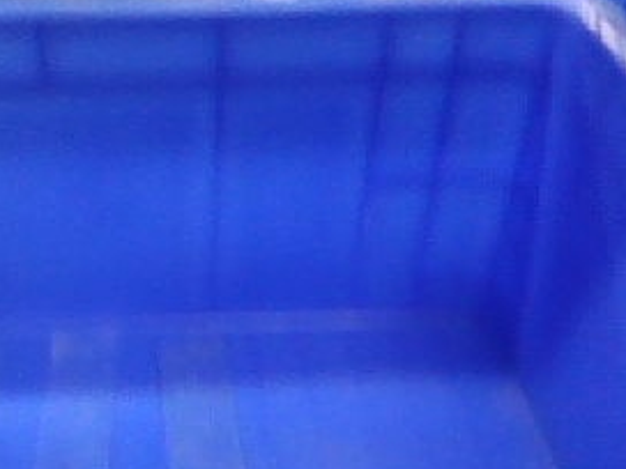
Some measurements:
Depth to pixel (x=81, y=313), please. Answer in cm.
approximately 49.4 centimeters
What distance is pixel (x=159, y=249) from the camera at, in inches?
approximately 18.9 inches
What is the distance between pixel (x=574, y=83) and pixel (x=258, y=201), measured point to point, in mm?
approximately 129 millimeters
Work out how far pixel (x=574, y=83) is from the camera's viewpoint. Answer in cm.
approximately 43.8 centimeters
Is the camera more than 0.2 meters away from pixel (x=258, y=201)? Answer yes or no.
yes
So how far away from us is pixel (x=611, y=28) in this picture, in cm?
approximately 42.2 centimeters
